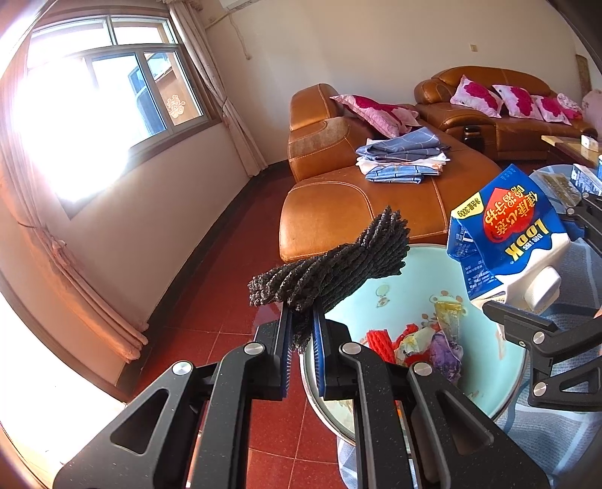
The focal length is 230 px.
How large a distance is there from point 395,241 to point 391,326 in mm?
203

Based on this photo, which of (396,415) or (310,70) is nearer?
(396,415)

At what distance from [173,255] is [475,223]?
5.291 ft

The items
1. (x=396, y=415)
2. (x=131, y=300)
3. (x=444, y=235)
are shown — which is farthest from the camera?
(x=131, y=300)

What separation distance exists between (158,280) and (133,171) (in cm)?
70.9

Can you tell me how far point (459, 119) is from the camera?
120.3cm

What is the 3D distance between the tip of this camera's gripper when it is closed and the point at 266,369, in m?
0.060

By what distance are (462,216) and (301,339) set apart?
0.116 m

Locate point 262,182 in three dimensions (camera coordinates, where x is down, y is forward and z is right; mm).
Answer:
(-723, 2530, -437)

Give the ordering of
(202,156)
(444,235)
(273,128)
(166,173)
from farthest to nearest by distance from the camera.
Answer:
(273,128) > (202,156) > (166,173) > (444,235)

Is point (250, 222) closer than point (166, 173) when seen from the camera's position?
No

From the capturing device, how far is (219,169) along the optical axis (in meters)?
1.991

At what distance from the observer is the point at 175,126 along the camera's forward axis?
153.5 centimetres

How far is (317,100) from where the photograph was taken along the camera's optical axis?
47.33 inches

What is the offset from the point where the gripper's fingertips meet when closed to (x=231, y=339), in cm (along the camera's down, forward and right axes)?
(39.8, 86.2, -32.7)

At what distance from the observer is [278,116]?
2266 millimetres

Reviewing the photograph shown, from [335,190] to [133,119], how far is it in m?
1.557

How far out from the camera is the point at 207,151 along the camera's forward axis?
6.056 ft

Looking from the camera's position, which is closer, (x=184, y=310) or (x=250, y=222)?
(x=184, y=310)

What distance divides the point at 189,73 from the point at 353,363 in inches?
104.95

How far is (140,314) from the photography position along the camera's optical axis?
1.065 m

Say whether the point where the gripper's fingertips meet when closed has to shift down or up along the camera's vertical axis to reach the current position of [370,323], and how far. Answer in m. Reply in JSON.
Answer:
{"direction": "down", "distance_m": 0.070}

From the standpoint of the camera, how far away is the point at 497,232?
103 millimetres

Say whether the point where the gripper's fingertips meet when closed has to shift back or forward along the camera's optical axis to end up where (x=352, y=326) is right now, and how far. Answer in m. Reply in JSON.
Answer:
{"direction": "forward", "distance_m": 0.150}

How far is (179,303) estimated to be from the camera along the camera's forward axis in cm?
131.6

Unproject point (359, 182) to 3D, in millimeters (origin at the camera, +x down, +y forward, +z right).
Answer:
(-254, 868, 227)

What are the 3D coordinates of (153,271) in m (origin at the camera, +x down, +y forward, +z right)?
(0.150, 1.222, -0.913)
